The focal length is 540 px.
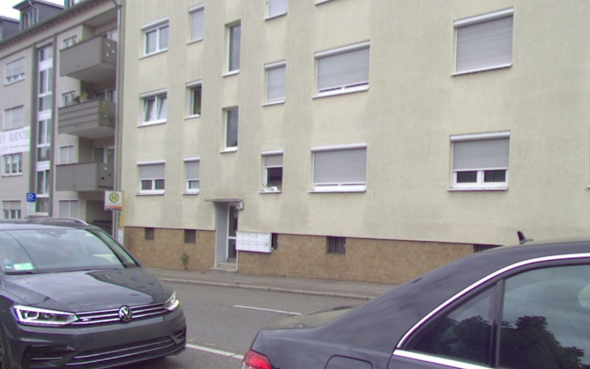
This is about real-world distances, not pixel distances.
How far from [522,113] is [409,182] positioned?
3.45 m

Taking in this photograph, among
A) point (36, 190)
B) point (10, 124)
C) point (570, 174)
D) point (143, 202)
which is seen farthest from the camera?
point (10, 124)

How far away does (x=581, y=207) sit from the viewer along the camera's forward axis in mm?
11364

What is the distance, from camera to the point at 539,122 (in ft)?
40.0

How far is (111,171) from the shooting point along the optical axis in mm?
25633

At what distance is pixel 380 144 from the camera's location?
15349 mm

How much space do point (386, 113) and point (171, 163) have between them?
1065 centimetres

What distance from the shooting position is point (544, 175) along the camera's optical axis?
11994 millimetres

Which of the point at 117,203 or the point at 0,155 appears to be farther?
the point at 0,155

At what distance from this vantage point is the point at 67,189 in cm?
2685

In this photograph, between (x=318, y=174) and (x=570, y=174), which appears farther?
(x=318, y=174)

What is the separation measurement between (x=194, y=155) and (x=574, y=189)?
14254 millimetres

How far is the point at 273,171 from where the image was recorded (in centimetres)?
1950

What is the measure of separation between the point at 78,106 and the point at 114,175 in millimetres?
3620

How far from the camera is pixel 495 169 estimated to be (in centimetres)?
1302

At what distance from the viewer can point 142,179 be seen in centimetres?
2425

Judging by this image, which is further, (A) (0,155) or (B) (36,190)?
(A) (0,155)

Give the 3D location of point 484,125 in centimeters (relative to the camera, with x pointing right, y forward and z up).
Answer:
(472, 1315, 144)

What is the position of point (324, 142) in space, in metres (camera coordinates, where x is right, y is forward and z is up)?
(0.95, 16.82, 1.25)

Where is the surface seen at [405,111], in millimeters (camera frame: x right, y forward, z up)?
(3060, 14841, 1968)

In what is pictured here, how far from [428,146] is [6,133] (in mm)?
30401

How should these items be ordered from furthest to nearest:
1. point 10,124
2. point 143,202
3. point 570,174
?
1. point 10,124
2. point 143,202
3. point 570,174

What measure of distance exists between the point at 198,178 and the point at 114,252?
15.0 metres
